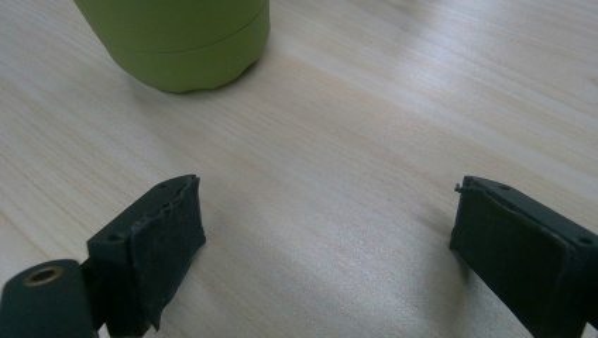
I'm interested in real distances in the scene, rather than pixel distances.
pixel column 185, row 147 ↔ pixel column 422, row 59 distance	11 centimetres
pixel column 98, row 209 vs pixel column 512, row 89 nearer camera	pixel column 98, row 209
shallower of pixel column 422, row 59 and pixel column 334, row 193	pixel column 334, row 193
